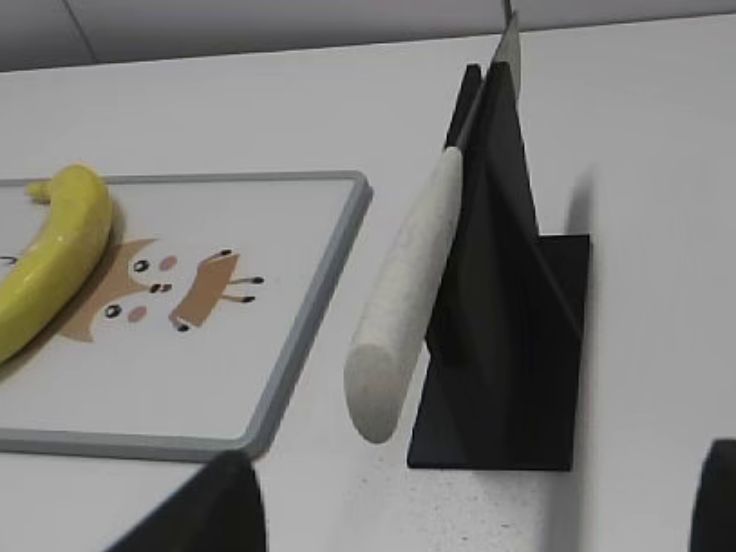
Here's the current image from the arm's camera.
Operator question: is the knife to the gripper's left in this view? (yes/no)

Yes.

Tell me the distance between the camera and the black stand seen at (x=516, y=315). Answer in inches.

16.9

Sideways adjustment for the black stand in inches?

0.9 right

